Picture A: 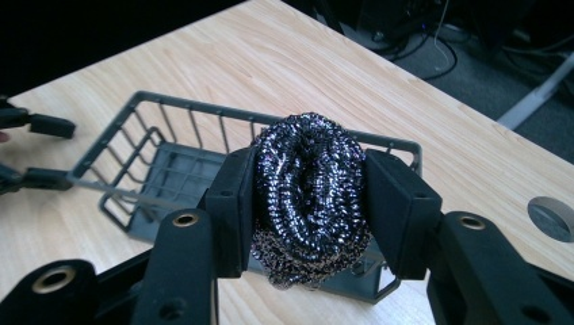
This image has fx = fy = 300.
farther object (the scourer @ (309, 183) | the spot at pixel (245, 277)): The spot at pixel (245, 277).
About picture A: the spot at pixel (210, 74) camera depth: 41 cm.
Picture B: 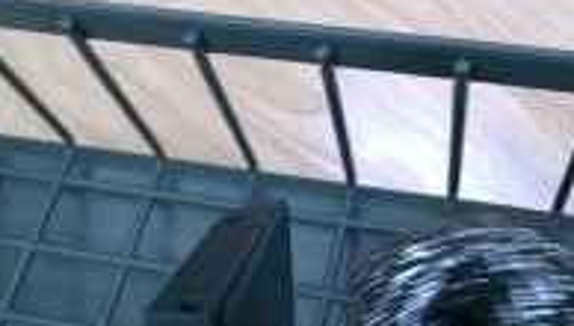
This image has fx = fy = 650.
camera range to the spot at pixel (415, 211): 18 cm.
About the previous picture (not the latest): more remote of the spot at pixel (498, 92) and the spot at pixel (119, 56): The spot at pixel (498, 92).
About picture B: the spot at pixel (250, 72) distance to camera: 26 cm.
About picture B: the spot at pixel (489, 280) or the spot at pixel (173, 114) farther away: The spot at pixel (173, 114).
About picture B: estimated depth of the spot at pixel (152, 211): 19 cm.
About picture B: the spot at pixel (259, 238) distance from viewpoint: 9 cm.
